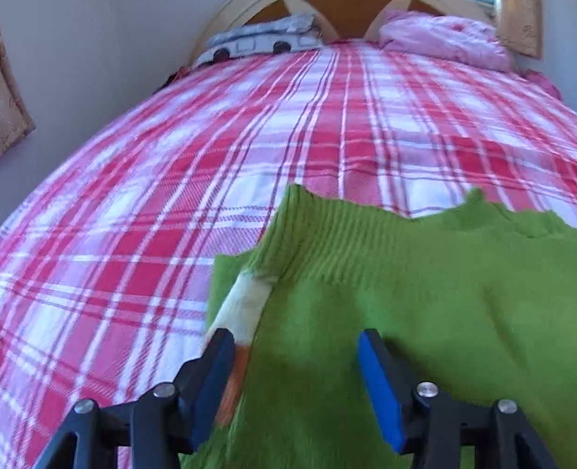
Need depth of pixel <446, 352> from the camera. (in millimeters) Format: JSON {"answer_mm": 106}
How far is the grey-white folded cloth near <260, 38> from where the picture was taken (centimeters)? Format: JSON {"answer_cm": 106.8}
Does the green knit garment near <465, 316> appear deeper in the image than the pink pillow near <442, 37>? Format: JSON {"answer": false}
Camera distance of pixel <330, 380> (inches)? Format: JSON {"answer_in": 4.2}
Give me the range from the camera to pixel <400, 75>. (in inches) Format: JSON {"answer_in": 22.3}
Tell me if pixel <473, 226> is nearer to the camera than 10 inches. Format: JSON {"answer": true}
